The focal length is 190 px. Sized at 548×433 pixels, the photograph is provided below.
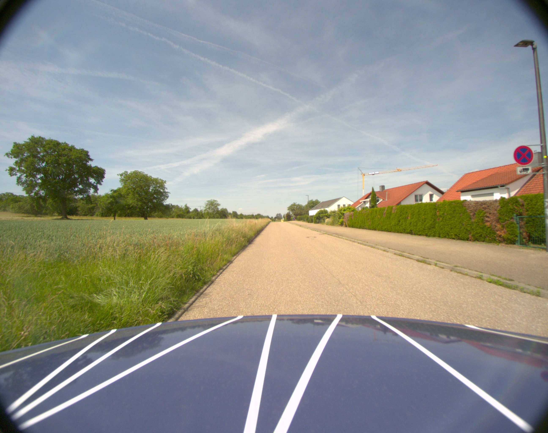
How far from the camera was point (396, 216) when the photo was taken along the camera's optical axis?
12623 mm

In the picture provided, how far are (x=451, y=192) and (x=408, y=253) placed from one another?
2231 cm

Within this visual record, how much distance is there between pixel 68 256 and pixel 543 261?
40.3 feet

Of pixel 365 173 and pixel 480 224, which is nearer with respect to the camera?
pixel 480 224

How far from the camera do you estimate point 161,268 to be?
344 centimetres

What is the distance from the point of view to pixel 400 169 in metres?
61.6

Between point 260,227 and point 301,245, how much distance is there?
442 inches

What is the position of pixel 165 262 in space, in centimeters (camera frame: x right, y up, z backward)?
(-212, -84, -370)

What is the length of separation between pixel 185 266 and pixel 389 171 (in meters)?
71.7

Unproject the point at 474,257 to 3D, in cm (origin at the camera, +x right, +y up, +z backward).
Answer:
(643, -124, -622)

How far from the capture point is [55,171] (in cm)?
4409

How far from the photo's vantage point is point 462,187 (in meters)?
22.0

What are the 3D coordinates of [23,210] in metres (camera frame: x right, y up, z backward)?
(-92.50, 3.08, -70.84)

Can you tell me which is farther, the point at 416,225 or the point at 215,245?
the point at 416,225

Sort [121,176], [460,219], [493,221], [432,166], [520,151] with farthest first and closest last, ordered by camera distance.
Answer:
[432,166] → [121,176] → [460,219] → [493,221] → [520,151]

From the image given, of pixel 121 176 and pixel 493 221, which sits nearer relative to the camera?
pixel 493 221

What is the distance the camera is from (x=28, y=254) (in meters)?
4.28

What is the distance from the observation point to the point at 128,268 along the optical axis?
3936mm

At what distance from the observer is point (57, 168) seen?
4480 cm

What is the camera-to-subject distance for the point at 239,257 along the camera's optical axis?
27.2 ft

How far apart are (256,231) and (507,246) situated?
1472 centimetres

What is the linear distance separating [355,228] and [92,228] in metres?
20.3

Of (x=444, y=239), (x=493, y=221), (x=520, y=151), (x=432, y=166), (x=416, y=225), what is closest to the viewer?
(x=520, y=151)
